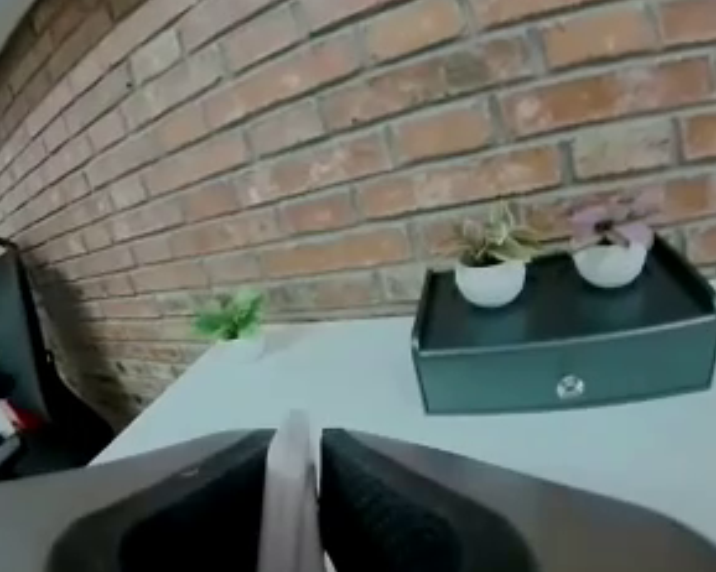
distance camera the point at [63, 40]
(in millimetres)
Roughly 492 mm from the viewpoint.
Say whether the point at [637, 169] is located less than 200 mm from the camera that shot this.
no
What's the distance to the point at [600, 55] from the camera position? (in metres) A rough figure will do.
I'd estimate 0.31 m.
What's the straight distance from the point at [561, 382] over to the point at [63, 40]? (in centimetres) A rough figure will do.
93 cm or so.
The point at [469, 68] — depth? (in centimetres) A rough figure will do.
The camera is 36 cm from the point at [469, 68].
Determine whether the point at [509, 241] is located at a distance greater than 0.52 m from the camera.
no
